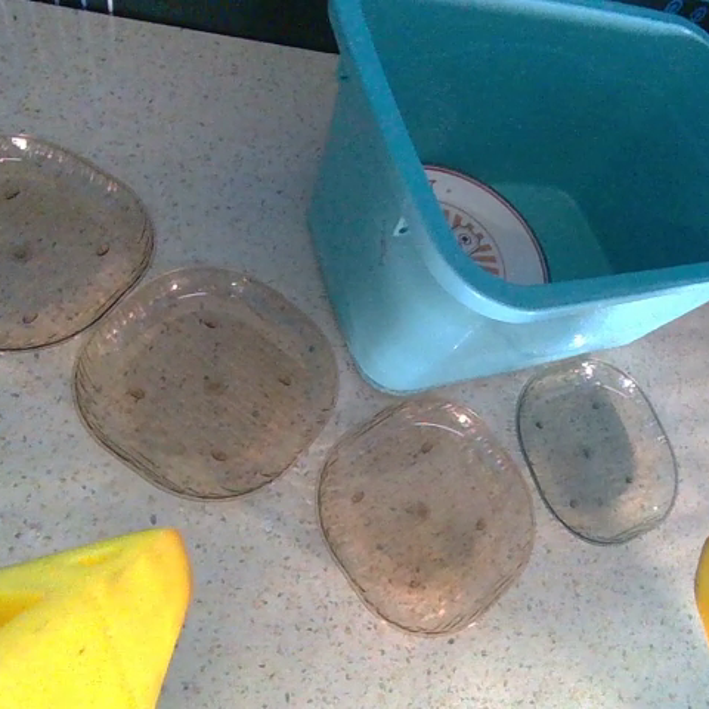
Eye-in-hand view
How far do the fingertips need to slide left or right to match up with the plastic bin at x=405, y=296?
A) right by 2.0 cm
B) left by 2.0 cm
B) left by 2.0 cm
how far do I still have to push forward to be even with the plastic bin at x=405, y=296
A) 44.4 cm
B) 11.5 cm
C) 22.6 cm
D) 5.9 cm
C) 22.6 cm
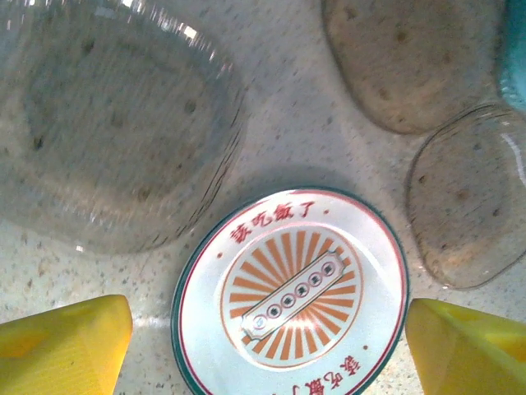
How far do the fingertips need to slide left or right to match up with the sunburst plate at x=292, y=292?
Right by 1.9 cm.
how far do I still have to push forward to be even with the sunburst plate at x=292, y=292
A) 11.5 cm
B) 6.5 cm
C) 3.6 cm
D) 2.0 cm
A) 11.5 cm
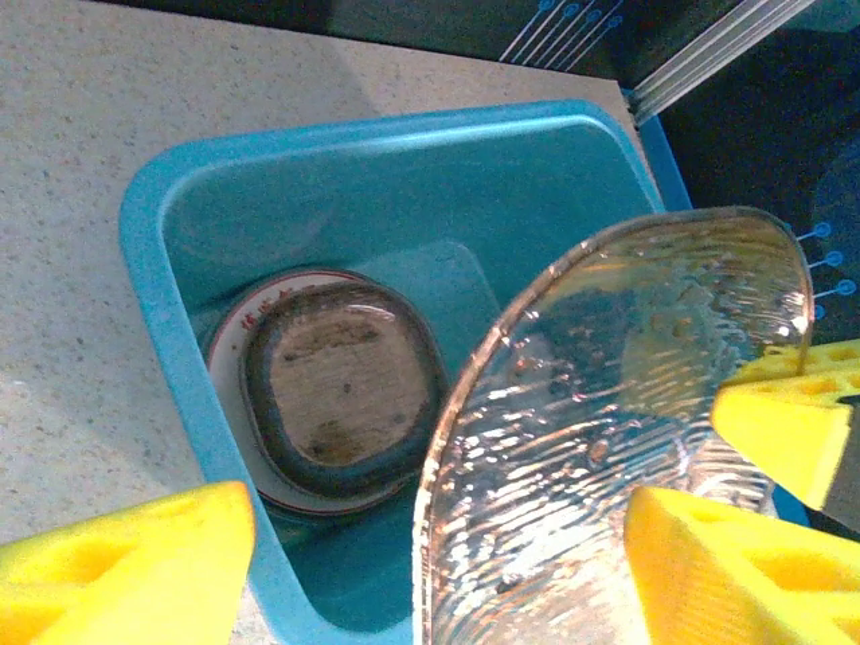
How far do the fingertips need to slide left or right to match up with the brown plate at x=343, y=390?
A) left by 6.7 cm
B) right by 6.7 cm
A) left by 6.7 cm
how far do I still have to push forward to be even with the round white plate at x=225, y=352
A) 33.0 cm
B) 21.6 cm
B) 21.6 cm
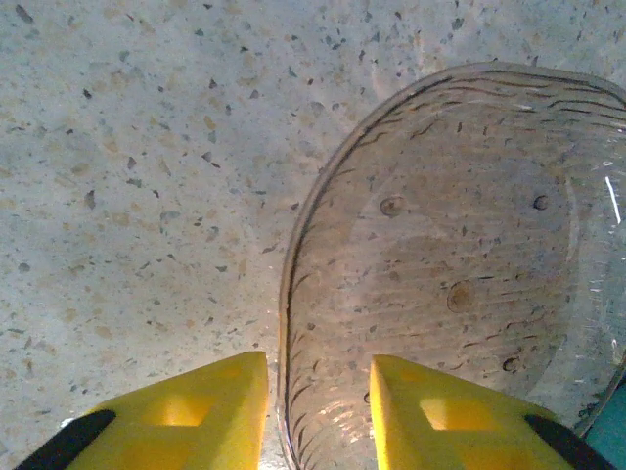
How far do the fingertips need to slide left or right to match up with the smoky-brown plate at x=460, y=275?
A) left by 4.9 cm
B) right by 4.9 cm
B) right by 4.9 cm
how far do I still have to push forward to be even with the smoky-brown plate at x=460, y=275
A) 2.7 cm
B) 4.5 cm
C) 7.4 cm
B) 4.5 cm
